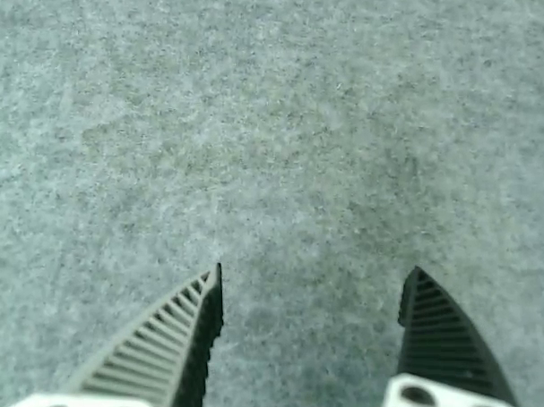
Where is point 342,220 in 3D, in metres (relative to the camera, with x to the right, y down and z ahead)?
(0.025, 0.006, 0.147)

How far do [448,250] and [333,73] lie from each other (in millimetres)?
80

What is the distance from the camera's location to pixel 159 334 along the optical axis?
92mm

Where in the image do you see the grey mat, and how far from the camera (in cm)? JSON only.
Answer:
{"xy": [269, 125], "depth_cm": 15.8}

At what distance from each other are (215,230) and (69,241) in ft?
0.165

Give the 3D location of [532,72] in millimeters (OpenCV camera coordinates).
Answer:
(105, -53, 167)

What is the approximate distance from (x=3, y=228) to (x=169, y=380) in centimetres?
9.9

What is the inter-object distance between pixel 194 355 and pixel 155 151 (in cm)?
8.5

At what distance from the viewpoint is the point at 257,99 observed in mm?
160

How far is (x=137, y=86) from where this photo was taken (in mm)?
159

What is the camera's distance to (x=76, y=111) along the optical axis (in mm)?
155

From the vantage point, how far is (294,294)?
0.137m

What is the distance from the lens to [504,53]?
168 millimetres

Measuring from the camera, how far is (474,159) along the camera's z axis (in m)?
0.157

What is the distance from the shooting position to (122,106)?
0.512ft
